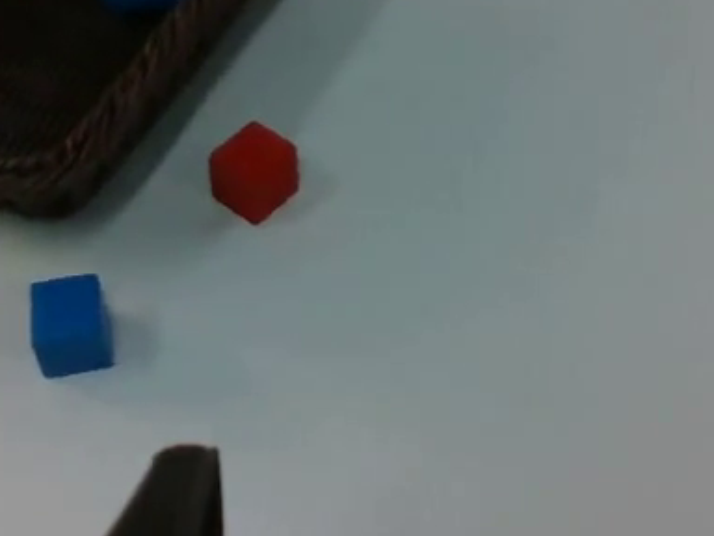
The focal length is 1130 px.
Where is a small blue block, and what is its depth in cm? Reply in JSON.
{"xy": [67, 326], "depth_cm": 44.5}
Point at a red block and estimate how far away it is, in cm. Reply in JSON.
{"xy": [251, 172], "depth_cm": 49.7}
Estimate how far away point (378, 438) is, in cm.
44.0
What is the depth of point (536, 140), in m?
0.540
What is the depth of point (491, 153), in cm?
53.6
